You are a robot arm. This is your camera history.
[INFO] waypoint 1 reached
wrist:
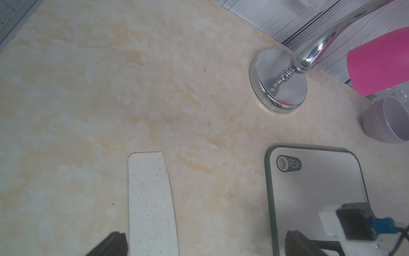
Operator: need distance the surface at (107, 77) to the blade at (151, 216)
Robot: Around 21.6 cm.
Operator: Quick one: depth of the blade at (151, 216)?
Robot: Around 23.9 cm.
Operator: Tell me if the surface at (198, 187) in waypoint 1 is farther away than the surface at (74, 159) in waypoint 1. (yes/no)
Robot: Yes.
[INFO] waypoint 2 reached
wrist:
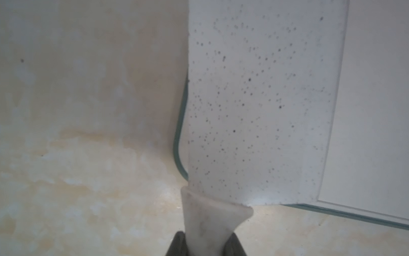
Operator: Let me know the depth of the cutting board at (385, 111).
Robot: Around 17.7 cm.
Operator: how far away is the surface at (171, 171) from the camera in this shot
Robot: Around 15.7 cm.
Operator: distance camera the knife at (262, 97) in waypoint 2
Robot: Around 8.4 cm.
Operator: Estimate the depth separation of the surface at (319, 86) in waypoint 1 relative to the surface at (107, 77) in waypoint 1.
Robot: Around 21.1 cm.
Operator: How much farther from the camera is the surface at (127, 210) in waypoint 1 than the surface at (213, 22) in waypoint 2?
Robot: 15.2 cm.
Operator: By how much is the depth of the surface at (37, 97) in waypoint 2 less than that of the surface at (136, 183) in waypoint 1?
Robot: 10.9 cm.
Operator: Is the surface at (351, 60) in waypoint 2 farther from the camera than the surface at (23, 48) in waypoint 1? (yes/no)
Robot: No.
